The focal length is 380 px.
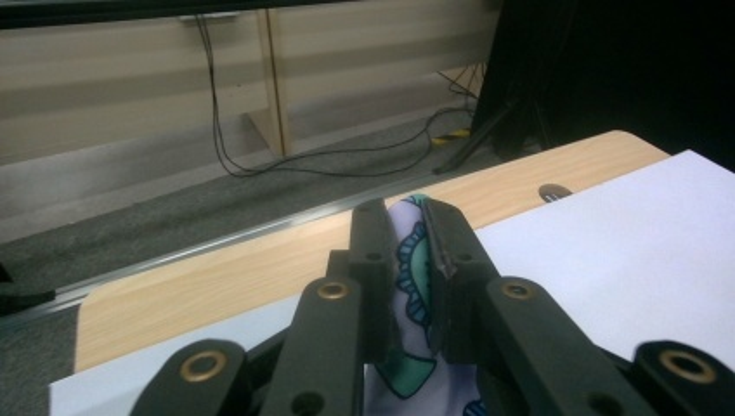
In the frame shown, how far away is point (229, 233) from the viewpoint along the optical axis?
1.245 metres

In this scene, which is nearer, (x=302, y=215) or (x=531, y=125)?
(x=302, y=215)

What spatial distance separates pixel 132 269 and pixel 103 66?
22.70 inches

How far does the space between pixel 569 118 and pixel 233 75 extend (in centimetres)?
120.2

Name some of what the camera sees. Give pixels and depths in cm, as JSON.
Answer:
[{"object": "cloth", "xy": [408, 286], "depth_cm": 8.9}]

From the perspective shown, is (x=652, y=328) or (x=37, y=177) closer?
(x=652, y=328)

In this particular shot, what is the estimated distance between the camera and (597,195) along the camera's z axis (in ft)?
1.532

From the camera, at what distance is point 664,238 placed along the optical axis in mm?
418

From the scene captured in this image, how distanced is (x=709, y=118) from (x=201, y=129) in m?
1.772

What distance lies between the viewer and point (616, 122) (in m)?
1.238

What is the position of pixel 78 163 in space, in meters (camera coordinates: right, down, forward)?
(-1.104, -0.166, 1.430)

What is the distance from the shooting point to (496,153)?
5.250 ft

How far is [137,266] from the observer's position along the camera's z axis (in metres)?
1.110

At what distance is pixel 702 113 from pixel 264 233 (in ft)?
4.316

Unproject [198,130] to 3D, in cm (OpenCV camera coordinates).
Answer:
(-73.2, -33.3, 163.5)

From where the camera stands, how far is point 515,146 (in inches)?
60.07

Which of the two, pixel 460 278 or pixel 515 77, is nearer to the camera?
pixel 460 278

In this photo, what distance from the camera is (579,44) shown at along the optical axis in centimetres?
125.3
